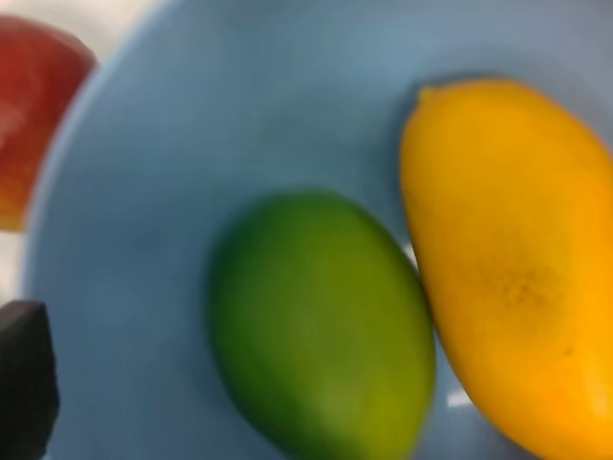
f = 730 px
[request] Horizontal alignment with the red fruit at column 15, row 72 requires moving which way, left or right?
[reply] Left
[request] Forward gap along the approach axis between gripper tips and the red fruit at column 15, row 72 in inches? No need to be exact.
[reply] About 5 inches
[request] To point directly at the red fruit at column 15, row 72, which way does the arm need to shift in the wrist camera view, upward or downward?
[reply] Up
